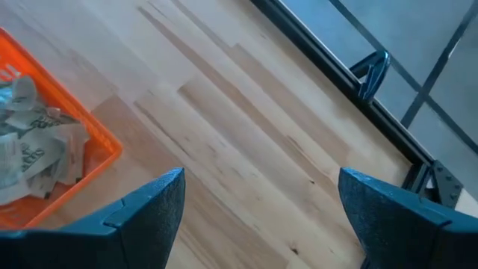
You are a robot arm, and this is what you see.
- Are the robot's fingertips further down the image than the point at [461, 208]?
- no
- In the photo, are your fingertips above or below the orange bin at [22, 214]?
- above
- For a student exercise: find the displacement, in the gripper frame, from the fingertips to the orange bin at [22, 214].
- left: 21.7 cm; down: 9.2 cm; forward: 8.8 cm
